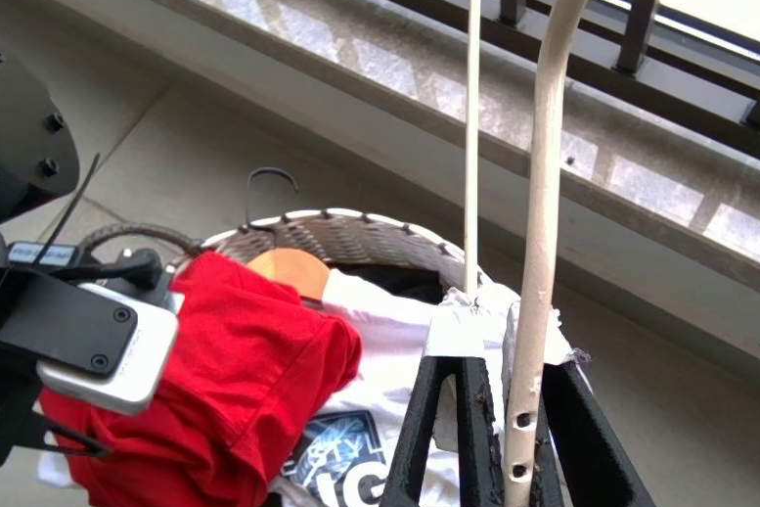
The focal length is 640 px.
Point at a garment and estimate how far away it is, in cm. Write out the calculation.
Position in the image: (267, 352)
Endpoints: (91, 503), (311, 310)
Size in the image = √((311 - 91)² + (503 - 310)²) = 293 px
Physical size ≈ 21.3 cm
Depth = focal length × physical size / size in the image = 640 × 21.3 / 293 = 46.5 cm
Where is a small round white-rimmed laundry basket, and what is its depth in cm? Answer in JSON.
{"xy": [341, 235], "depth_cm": 57.9}
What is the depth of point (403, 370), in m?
0.50
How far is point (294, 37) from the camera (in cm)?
70.4
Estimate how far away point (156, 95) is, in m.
1.04
